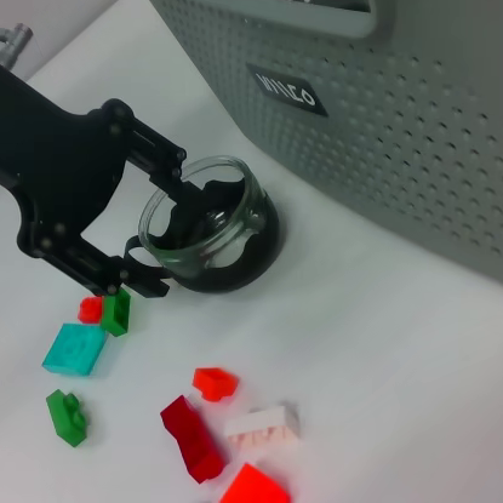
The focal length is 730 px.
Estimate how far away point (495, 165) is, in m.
0.250
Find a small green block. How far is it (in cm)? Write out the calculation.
Pixel: (69, 421)
Opposite edges: (58, 390), (77, 445)
Apparent span = √((77 - 58)² + (445 - 390)²) = 58 px
Real span ≈ 3.4 cm
Depth = focal length × real span / apparent span = 730 × 3.4 / 58 = 42.8 cm
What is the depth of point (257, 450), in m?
0.339
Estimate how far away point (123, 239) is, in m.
0.510
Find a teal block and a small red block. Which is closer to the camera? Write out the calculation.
Teal block: pixel (74, 352), depth ≈ 44.2 cm
Small red block: pixel (215, 382), depth ≈ 36.3 cm
Comparison: 36.3 < 44.2
Closer to the camera: small red block
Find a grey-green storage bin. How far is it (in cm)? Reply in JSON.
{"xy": [403, 72], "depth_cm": 24.6}
